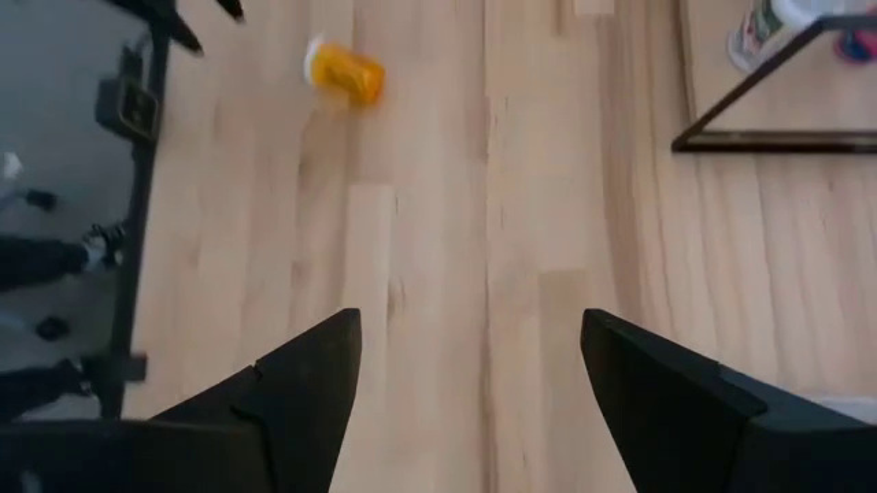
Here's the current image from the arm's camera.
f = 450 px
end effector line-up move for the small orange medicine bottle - left by 98 millimeters, up by 67 millimeters
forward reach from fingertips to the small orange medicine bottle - 359 millimeters
